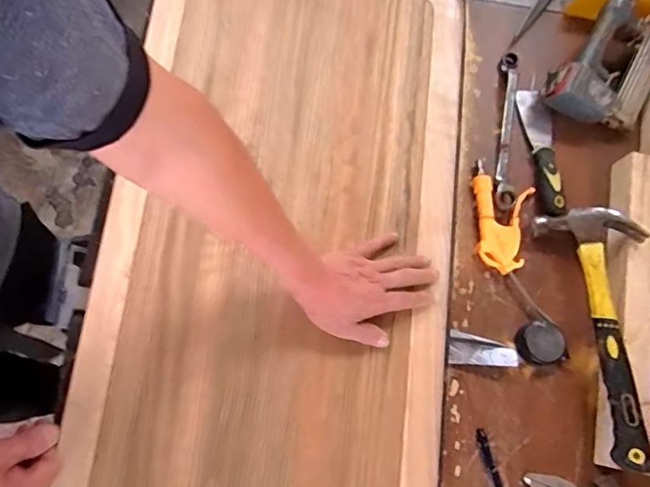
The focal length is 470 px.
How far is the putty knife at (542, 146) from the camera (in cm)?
67.0
